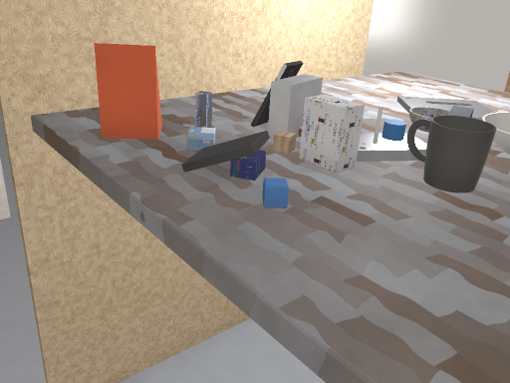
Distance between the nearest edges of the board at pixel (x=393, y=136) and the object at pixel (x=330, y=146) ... 0.6 inches
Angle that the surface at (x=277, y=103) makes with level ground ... 90 deg
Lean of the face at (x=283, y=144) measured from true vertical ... 1 deg
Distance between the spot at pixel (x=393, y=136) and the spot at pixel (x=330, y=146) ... 5.8 inches
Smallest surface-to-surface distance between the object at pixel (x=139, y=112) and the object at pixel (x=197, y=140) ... 1.9 inches
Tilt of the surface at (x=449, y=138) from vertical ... 1 deg
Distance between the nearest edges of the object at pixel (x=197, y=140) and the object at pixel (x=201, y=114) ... 0.8 inches
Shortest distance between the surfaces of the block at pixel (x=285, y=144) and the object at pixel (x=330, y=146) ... 0.8 inches
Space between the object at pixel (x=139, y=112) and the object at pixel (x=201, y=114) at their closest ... 2.1 inches
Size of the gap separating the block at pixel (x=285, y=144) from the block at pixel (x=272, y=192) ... 6.1 inches
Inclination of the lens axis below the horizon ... 24 deg
